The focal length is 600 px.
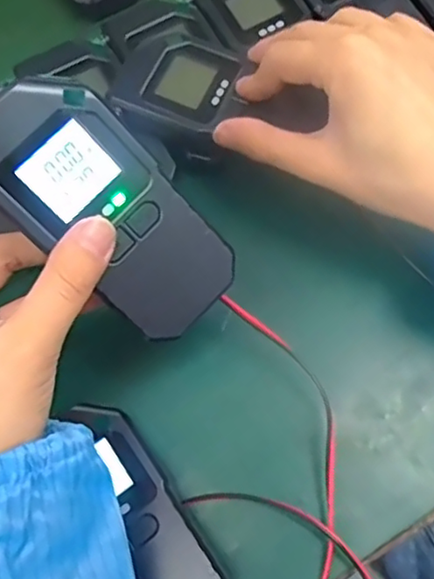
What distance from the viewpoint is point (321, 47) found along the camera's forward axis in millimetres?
264

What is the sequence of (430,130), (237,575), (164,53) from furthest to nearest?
(164,53) → (237,575) → (430,130)

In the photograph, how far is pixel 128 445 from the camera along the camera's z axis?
0.956 ft

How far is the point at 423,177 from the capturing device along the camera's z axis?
262 millimetres

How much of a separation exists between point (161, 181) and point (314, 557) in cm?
19.3

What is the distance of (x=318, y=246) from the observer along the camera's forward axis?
0.355 meters

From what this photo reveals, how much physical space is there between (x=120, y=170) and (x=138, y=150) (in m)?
0.011

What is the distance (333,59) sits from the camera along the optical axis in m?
0.260

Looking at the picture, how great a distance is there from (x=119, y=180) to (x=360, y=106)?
4.32 inches

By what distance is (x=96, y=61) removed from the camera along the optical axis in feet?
1.176

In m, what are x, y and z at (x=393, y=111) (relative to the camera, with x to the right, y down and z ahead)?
(0.076, -0.077, 0.257)

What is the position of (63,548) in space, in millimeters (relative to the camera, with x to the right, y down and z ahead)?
(-56, 95, 224)

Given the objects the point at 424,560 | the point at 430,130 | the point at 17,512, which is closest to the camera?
the point at 17,512

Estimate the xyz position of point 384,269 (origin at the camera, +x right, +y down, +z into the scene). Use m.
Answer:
(0.096, -0.011, 0.343)

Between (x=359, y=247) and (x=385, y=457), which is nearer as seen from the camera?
(x=385, y=457)

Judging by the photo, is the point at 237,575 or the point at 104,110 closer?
the point at 104,110

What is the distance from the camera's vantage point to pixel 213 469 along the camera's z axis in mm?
312

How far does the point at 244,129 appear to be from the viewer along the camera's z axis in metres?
0.303

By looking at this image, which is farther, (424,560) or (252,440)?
(424,560)

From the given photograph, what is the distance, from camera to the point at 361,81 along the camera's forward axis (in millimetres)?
256

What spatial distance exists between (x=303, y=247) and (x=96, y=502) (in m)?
0.188

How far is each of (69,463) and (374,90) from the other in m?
0.197

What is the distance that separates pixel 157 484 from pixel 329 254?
16.2cm
